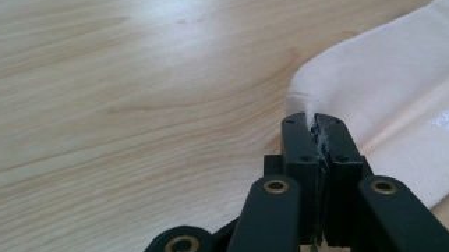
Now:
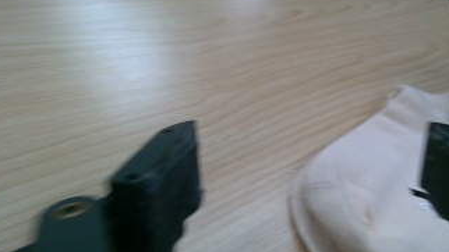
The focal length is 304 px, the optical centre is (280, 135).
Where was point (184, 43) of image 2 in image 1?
[234, 130]
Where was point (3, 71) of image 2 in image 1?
out of view
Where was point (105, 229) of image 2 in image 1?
on the gripper
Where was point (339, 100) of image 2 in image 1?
out of view
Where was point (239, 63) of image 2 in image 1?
hidden
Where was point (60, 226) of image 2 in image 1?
on the gripper
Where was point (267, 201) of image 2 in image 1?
out of view
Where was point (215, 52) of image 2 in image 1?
hidden
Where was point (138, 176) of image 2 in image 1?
on the gripper
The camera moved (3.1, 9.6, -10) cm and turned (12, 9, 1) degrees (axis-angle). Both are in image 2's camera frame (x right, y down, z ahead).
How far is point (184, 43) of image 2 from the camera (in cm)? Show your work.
In image 1: (234, 130)
Lens distortion: small
With the camera's turn undone = (234, 130) rotated by (-12, -9, -1) degrees = (182, 197)
Disparity in y = 197 - 43 = 154 px
Pixels from centre = 197 - 135 = 62 px
Depth = (focal length * move down - pixels from centre * move ahead) / disparity = (304 * 9.6 - 62 * (-10)) / 154 = (2918.4 - (-620)) / 154 = 3538.4 / 154 = 23.0 cm
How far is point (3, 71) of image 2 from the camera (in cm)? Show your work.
In image 1: out of view, so can't triangulate
Depth by eye ~ 16.8 cm
